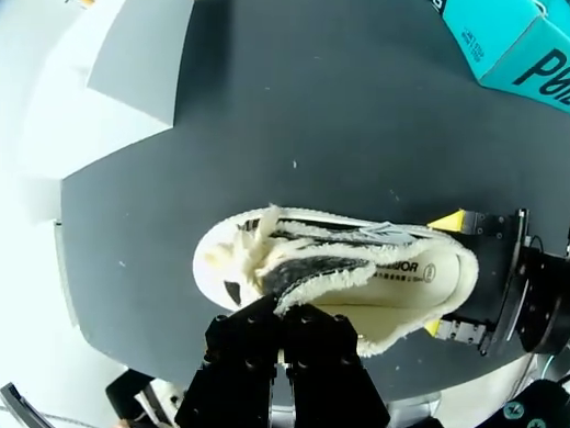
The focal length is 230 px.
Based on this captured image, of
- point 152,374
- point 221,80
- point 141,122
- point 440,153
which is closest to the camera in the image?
point 440,153

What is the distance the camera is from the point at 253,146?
23.8 cm

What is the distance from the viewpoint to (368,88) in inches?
8.35

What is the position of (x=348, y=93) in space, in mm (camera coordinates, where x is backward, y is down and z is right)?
(-217, -128, 68)

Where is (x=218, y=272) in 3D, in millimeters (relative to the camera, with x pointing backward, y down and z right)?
(-183, 49, -55)

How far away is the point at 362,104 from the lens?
21.4 centimetres

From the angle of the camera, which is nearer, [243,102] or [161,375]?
[243,102]

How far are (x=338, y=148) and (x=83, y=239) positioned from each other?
1.464 feet

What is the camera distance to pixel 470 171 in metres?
0.19

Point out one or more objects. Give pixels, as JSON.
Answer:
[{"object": "tongue", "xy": [301, 279]}]

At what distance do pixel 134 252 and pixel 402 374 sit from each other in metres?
0.39

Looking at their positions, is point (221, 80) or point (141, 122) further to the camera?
point (221, 80)

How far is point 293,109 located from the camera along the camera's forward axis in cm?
22.9

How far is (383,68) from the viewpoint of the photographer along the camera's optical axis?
0.681ft

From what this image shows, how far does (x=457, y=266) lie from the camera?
167 millimetres

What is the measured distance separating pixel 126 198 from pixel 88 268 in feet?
0.61

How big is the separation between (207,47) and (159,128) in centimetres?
13.7

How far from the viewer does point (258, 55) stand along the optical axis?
0.24 metres
